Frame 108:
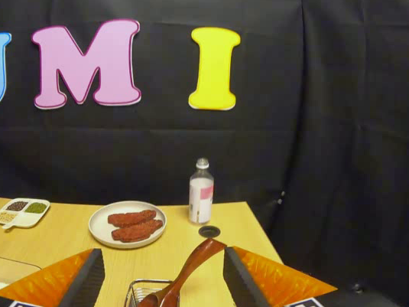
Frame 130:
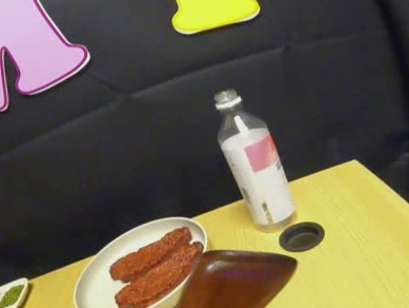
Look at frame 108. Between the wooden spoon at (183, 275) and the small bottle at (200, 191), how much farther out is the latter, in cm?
by 28.0 centimeters
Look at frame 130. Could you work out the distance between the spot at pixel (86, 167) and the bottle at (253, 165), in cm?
Approximately 36.5 centimeters.
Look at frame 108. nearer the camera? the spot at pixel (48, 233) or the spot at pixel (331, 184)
The nearer one is the spot at pixel (48, 233).
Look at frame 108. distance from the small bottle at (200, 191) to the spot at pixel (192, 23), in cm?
Somewhere around 58.7 centimeters.
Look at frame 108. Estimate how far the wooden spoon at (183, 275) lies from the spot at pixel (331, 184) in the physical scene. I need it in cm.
Around 64.1 centimeters.
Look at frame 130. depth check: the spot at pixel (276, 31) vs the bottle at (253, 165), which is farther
The more distant is the spot at pixel (276, 31).
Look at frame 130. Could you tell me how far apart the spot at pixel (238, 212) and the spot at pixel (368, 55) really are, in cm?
Roughly 45.7 centimeters.
